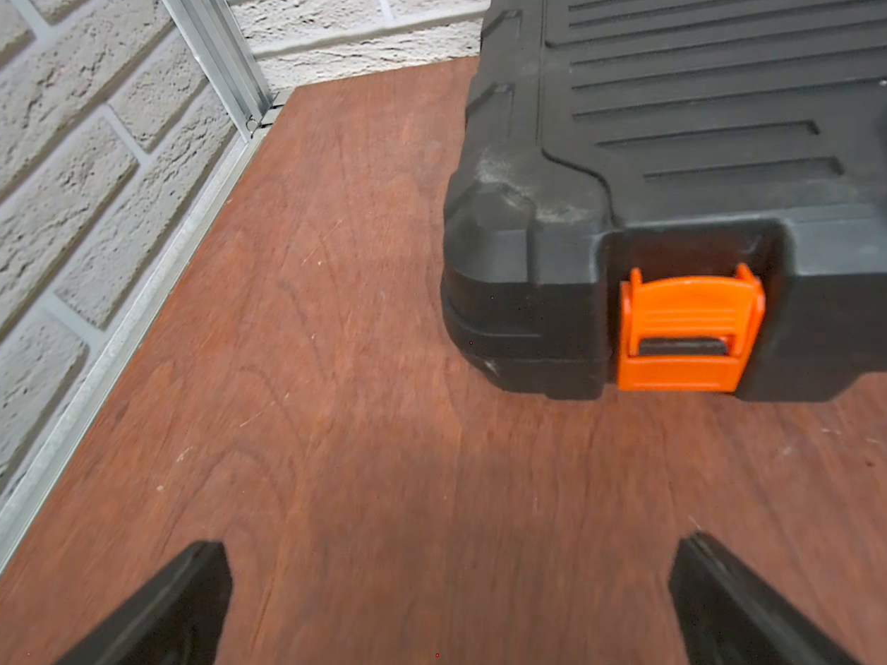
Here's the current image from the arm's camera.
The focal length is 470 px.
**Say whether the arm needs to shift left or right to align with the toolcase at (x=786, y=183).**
right

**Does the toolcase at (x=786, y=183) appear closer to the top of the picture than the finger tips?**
yes

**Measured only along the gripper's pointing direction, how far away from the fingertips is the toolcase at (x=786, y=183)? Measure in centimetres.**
approximately 6 cm

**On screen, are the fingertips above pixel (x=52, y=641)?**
yes

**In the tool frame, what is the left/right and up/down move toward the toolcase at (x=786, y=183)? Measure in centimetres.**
9 cm to the right and 5 cm up

